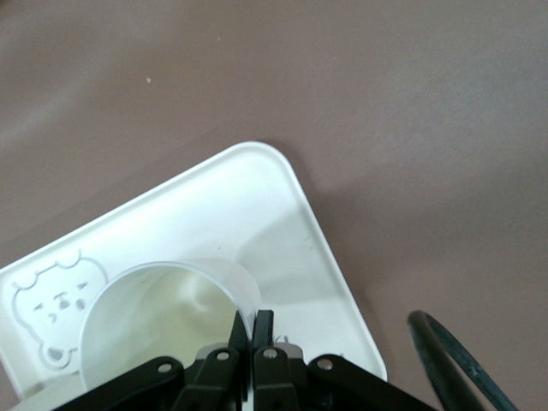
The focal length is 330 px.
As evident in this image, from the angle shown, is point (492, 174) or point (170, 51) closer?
point (492, 174)

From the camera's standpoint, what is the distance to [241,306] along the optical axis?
0.14m

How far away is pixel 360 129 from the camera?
238mm

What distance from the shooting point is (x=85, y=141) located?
275 millimetres

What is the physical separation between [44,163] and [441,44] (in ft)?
1.07

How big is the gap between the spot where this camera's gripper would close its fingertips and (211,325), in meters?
0.06

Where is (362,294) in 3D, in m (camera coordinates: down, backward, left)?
(0.066, -0.248, -0.065)

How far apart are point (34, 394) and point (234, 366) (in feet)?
1.02

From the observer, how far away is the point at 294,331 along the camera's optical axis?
257 millimetres

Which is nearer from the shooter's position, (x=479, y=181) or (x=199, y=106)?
(x=479, y=181)

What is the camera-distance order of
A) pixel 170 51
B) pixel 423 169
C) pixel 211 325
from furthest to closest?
pixel 170 51
pixel 423 169
pixel 211 325

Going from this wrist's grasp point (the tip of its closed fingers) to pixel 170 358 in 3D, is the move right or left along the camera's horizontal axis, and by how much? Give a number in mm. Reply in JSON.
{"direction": "left", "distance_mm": 26}

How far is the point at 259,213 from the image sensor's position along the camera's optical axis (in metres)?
0.25

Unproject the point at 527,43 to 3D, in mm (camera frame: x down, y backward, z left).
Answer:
(-107, -215, -165)

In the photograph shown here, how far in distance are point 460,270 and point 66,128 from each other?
1.085ft

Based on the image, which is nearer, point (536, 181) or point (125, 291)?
point (125, 291)

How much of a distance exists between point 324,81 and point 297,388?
202 millimetres

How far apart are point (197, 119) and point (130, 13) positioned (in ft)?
0.33

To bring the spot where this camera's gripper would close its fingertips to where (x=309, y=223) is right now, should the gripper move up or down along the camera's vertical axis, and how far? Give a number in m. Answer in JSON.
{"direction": "up", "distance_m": 0.047}

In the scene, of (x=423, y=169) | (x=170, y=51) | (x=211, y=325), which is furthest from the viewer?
(x=170, y=51)

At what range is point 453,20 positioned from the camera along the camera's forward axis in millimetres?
221

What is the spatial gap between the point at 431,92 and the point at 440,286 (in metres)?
0.14

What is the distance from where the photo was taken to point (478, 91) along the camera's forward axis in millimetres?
223

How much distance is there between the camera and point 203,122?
25.7 centimetres

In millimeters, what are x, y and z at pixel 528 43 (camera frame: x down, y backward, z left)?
(-107, -215, -165)

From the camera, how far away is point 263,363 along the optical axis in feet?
0.36

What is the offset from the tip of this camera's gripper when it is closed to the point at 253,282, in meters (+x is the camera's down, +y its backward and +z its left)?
(-0.005, -0.073, 0.006)
